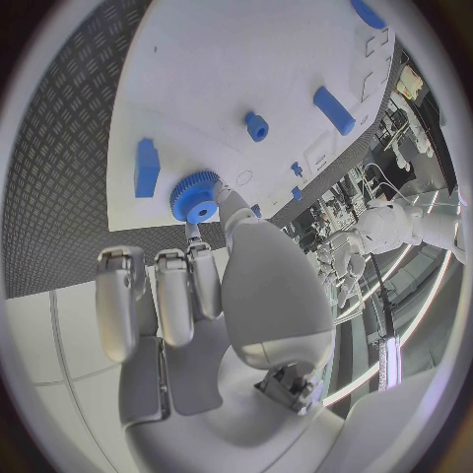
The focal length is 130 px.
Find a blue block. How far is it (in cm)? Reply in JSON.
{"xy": [147, 166], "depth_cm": 6.2}
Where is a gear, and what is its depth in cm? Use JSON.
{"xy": [197, 197], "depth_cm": 12.5}
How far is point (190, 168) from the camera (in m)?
0.112
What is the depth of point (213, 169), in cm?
13.0
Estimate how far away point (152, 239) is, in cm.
19.4
